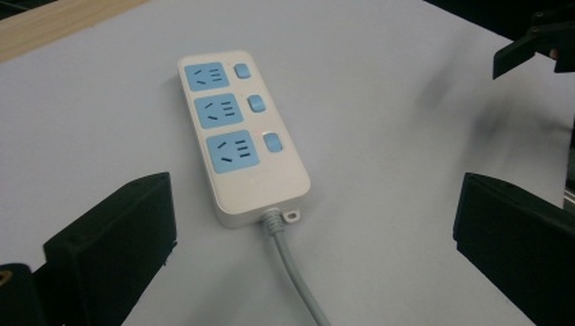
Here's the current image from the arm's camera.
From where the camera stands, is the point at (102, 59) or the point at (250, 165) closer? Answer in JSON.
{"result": "point at (250, 165)"}
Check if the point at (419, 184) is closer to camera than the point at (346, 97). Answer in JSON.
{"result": true}
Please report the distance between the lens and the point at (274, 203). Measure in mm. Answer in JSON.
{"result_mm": 209}
